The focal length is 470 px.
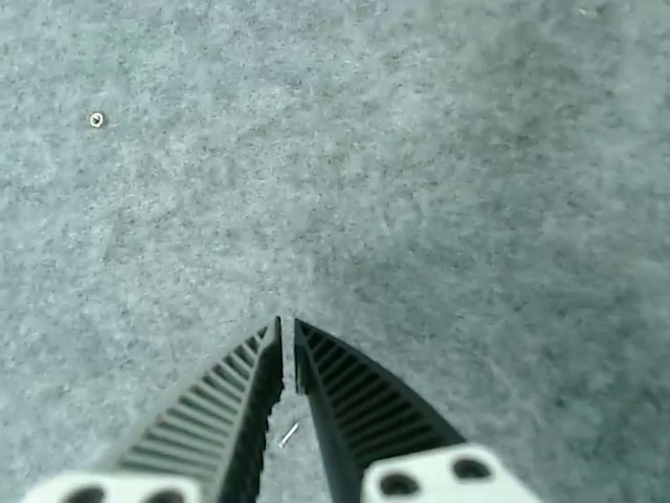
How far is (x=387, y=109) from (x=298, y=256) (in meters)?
0.06

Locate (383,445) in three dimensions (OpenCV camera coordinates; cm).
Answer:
(0.9, 3.4, 8.3)

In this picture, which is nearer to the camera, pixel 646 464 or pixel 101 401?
pixel 646 464

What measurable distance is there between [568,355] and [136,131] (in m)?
0.17

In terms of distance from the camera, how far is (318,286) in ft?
0.54

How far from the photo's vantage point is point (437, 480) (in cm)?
7.1

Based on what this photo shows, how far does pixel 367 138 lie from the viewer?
166 millimetres

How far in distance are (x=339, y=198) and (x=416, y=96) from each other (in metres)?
0.04

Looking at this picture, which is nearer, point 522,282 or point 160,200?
point 522,282

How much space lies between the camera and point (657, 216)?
14.9 cm

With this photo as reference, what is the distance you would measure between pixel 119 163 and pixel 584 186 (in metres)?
0.17

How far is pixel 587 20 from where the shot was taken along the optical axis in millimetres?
159

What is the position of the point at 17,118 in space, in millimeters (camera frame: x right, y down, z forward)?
(-126, -53, 189)

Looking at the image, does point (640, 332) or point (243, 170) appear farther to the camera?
point (243, 170)

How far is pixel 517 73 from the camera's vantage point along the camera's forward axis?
0.16 m

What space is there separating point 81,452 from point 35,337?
0.149 feet

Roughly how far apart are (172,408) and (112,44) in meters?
0.16

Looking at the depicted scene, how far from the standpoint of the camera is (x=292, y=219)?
16.7 cm

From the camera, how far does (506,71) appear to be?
0.16 metres

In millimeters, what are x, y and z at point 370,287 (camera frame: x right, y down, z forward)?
(13, 12, 161)

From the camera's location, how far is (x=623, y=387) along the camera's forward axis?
14.6 centimetres
